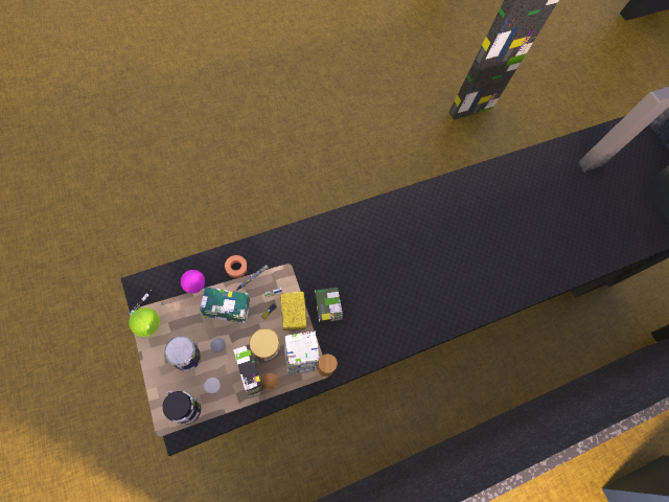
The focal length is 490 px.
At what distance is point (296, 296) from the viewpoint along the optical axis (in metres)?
1.387

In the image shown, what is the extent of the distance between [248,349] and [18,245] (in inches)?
58.04

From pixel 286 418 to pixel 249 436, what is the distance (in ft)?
0.512

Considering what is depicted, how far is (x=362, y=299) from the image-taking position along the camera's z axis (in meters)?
1.438

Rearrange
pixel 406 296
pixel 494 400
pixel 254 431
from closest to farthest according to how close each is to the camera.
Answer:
pixel 406 296, pixel 254 431, pixel 494 400

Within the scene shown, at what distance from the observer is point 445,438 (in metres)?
1.938

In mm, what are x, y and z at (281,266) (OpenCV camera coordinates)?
(-158, 45, 1452)

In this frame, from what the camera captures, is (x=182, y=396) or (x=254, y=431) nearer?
(x=182, y=396)

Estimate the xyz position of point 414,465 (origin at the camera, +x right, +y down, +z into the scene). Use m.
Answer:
(0.263, 0.708, 1.601)

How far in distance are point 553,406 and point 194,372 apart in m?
1.137

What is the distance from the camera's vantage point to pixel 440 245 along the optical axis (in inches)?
60.32

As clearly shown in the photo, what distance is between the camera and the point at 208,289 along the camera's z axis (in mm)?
1321

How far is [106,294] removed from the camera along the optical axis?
202.2 cm

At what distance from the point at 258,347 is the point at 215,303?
0.166m

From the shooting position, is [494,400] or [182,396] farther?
[494,400]

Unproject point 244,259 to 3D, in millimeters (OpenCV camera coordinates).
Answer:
(-266, 26, 1428)

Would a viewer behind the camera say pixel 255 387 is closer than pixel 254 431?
Yes

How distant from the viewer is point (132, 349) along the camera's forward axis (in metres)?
1.948

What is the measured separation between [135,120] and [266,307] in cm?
146.2

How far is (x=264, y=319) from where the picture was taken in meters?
1.377

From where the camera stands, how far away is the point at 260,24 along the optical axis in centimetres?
266.9

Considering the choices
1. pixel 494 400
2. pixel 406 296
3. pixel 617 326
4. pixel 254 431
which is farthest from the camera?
pixel 617 326

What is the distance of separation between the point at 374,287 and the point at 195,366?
0.554m
